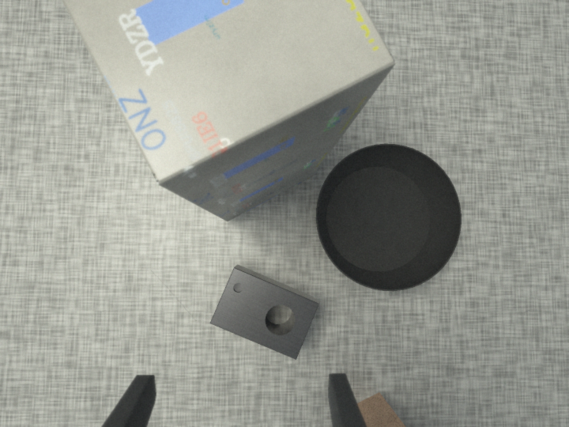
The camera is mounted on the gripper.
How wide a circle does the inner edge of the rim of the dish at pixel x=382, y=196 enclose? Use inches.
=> 4.6
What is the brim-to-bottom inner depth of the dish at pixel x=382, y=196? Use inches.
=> 1.2
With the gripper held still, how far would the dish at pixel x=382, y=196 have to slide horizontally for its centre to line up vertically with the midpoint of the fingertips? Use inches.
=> 5.0
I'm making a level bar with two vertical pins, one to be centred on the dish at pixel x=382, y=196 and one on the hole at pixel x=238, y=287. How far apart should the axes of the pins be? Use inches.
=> 5.2
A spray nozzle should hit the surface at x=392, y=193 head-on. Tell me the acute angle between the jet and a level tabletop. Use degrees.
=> 90
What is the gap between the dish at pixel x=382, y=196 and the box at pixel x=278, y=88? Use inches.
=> 0.4
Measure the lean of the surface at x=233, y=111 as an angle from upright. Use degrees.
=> 90
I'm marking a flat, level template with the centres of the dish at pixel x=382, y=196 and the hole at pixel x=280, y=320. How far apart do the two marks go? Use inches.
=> 4.7
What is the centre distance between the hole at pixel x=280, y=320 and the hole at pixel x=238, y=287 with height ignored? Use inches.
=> 1.6
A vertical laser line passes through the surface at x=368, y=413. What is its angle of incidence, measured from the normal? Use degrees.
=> 90
